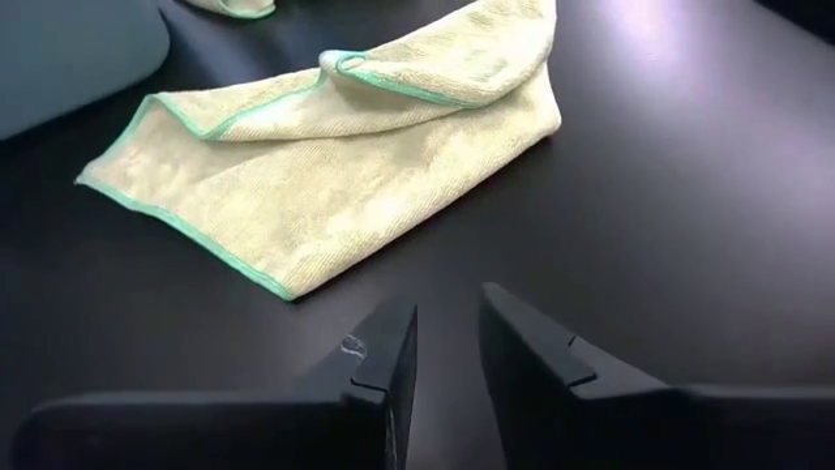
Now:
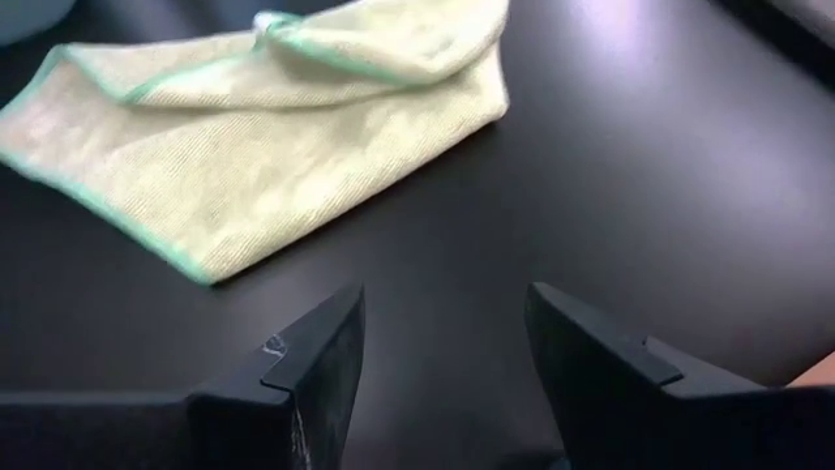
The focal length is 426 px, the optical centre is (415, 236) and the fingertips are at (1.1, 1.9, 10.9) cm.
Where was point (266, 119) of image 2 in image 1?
[333, 146]
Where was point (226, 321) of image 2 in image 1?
[307, 333]
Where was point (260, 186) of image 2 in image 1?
[331, 208]
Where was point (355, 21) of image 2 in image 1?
[413, 52]
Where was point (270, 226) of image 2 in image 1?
[344, 244]
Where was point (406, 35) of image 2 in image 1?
[461, 61]
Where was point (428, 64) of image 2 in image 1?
[484, 86]
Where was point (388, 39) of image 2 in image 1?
[444, 66]
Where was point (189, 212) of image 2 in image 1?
[268, 234]
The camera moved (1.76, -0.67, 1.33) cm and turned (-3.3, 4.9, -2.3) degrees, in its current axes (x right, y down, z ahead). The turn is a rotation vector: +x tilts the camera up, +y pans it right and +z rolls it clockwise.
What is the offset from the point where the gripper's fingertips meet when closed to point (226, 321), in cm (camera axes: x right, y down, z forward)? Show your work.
Match in image 1: (307, 333)
Lens distortion: small
Without the rotation = (307, 333) rotated by (3.3, -4.9, 2.3) degrees = (265, 304)
Parallax in x = 265 - 226 = 39 px
Pixels from centre = 265 - 415 = -150 px
Depth = (focal length * move right - pixels from centre * move ahead) / parallax = (426 * 1.76 - (-150) * 1.33) / 39 = (749.76 - (-199.5)) / 39 = 949.26 / 39 = 24.3 cm
Right of the camera = (x - centre x) * depth / focal length = (226 - 415) * 24.3 / 426 = -10.8 cm
Down from the camera = (y - centre y) * depth / focal length = (321 - 236) * 24.3 / 426 = 4.8 cm
Offset = (right, down, depth) - fingertips = (-10.8, 4.8, 24.3) - (1.1, 1.9, 10.9) = (-11.9, 2.9, 13.4) cm
Between the fingers? no
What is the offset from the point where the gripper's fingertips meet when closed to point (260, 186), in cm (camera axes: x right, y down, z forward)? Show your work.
Match in image 1: (331, 208)
Lens distortion: small
Without the rotation = (331, 208) rotated by (3.3, -4.9, 2.3) degrees = (294, 178)
Parallax in x = 294 - 260 = 34 px
Pixels from centre = 294 - 415 = -121 px
Depth = (focal length * move right - pixels from centre * move ahead) / parallax = (426 * 1.76 - (-121) * 1.33) / 34 = (749.76 - (-160.93)) / 34 = 910.69 / 34 = 26.8 cm
Right of the camera = (x - centre x) * depth / focal length = (260 - 415) * 26.8 / 426 = -9.8 cm
Down from the camera = (y - centre y) * depth / focal length = (186 - 236) * 26.8 / 426 = -3.1 cm
Offset = (right, down, depth) - fingertips = (-9.8, -3.1, 26.8) - (1.1, 1.9, 10.9) = (-10.9, -5.0, 15.9) cm
Between the fingers? no
